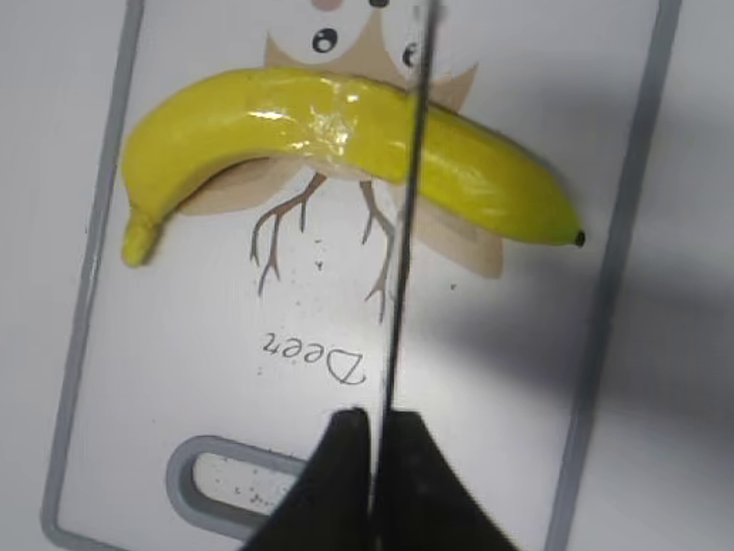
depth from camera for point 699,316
27 cm

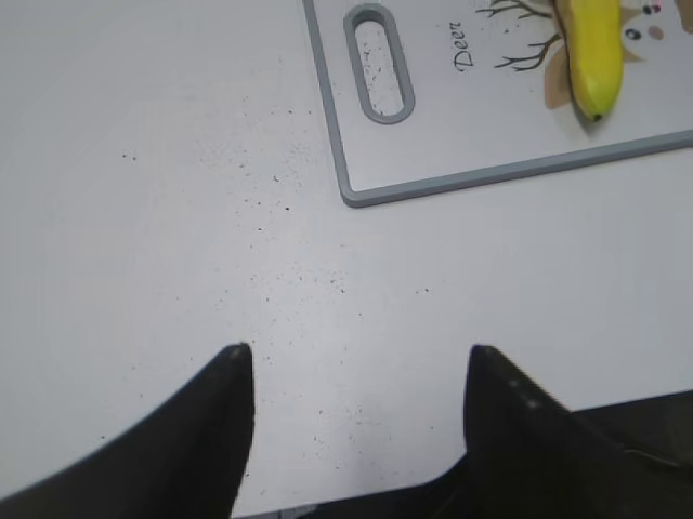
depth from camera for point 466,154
39 cm

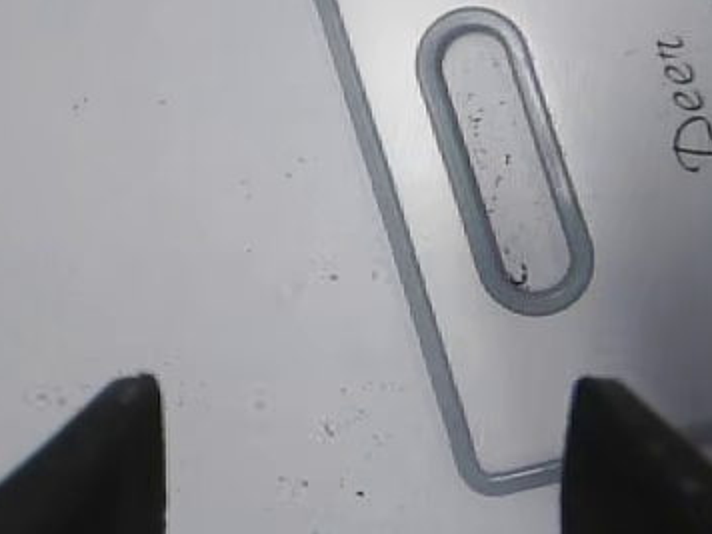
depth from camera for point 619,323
35 cm

